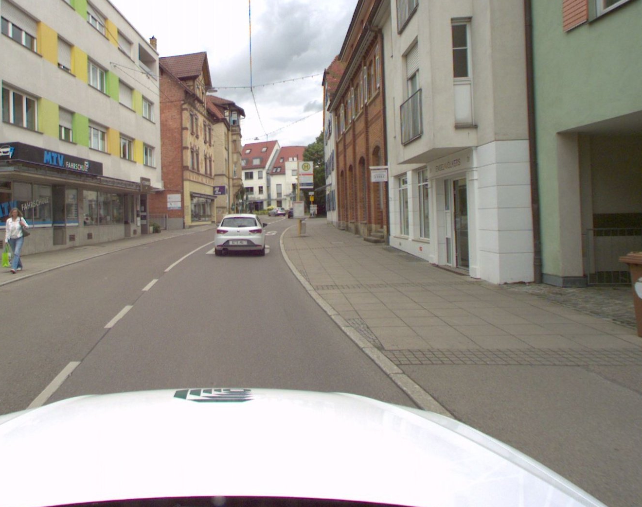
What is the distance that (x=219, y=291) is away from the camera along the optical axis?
9.11 meters

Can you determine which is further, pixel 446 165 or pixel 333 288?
pixel 446 165

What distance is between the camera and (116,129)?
23165 millimetres

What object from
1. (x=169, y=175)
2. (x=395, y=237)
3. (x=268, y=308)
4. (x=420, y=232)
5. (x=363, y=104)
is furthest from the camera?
(x=169, y=175)

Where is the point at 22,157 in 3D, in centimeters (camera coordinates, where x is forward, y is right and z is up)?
(1324, -957, 299)

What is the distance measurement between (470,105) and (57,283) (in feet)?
31.2

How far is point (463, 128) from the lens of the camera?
33.8 feet

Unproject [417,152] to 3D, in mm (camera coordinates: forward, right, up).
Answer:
(11465, 2043, 2306)

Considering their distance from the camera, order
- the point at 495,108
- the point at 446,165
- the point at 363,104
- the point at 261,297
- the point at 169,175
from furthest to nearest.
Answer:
1. the point at 169,175
2. the point at 363,104
3. the point at 446,165
4. the point at 495,108
5. the point at 261,297

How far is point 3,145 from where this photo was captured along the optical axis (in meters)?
13.0

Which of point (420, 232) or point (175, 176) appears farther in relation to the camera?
point (175, 176)

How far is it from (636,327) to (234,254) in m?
12.0

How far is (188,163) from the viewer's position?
37.8m

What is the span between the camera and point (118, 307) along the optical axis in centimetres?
731

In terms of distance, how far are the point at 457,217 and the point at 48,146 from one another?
14.7 meters

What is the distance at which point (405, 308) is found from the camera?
7.80m

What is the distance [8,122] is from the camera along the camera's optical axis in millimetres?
13817

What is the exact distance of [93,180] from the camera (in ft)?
67.6

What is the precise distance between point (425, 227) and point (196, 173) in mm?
29855

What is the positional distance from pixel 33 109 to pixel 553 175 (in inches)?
660

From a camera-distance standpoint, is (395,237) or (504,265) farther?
(395,237)

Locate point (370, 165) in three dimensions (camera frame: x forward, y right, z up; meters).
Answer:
(21.32, 1.93, 3.83)

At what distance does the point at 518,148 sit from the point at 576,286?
2541mm
